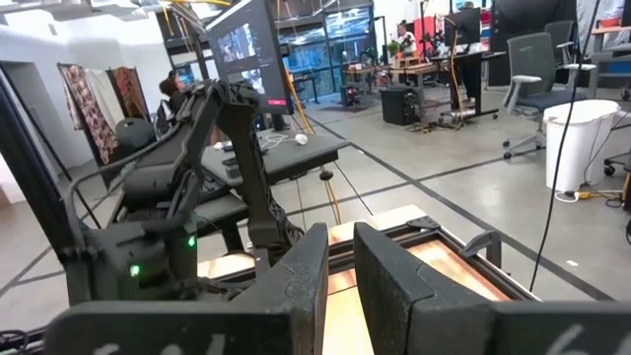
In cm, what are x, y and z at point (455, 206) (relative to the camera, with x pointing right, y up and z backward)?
(112.8, -20.5, -249.9)

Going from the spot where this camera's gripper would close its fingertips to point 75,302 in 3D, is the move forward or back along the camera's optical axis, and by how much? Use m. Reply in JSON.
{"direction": "forward", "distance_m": 0.155}

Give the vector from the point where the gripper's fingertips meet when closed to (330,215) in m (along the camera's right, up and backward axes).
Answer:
(0.141, -0.277, -2.587)

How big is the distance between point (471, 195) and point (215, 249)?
2.052 m

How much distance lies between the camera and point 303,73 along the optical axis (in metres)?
6.192

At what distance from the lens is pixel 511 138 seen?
11.808 feet

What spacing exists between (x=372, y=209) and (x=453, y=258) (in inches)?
80.27

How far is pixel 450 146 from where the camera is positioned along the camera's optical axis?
374.8cm

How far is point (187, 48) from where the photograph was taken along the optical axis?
17.786ft

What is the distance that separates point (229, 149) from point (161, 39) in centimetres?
511.1

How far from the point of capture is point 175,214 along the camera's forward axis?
0.321 meters

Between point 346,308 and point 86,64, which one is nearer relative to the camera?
point 346,308

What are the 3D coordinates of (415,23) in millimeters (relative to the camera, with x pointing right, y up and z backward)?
(1719, 2634, -5290)

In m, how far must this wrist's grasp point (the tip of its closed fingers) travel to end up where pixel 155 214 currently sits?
0.271

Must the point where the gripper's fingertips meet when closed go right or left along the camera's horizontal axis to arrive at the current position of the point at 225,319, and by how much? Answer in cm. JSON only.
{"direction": "left", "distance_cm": 2.0}

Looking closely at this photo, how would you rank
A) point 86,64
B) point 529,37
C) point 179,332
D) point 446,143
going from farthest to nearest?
point 86,64, point 446,143, point 529,37, point 179,332

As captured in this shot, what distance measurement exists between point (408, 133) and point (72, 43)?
5247 mm

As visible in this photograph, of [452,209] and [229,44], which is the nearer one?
[229,44]

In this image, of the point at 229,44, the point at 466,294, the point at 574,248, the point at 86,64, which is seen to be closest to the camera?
the point at 466,294

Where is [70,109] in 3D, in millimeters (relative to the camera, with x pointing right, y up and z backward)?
(-3333, 971, -4330)

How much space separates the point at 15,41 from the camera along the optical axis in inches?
167.03

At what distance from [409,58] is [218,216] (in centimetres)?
500.8

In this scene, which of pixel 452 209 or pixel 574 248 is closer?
pixel 574 248

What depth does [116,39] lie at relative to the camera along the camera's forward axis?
5023 millimetres

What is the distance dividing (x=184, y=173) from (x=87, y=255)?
0.118m

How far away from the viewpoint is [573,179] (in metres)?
2.290

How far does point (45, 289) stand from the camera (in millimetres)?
2378
